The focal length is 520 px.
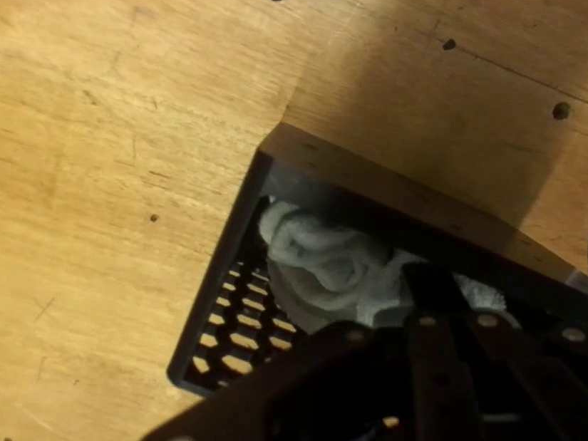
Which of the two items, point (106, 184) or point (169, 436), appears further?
point (106, 184)

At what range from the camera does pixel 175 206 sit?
0.29m

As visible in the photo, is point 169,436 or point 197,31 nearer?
point 169,436

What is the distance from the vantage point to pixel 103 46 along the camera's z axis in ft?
0.88

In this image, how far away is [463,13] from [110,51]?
17.8cm

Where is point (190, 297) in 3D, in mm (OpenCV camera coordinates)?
(-58, 44, 301)

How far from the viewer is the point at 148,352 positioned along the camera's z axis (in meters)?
0.31

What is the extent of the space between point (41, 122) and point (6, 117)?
0.057 ft

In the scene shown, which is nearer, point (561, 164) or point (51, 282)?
point (561, 164)

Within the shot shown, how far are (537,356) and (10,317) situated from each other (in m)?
0.29

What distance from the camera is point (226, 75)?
27.0 cm

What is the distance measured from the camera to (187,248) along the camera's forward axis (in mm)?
294

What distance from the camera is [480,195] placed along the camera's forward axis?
0.28 metres

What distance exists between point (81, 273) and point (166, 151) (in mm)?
85

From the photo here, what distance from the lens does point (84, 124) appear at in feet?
0.92

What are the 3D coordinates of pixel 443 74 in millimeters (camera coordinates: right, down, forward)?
(77, -75, 266)

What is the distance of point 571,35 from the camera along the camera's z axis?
0.26 meters

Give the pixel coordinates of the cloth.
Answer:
(330, 271)
